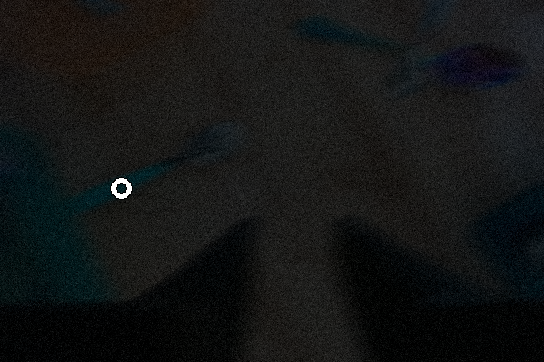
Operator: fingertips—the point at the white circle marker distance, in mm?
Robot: 280 mm
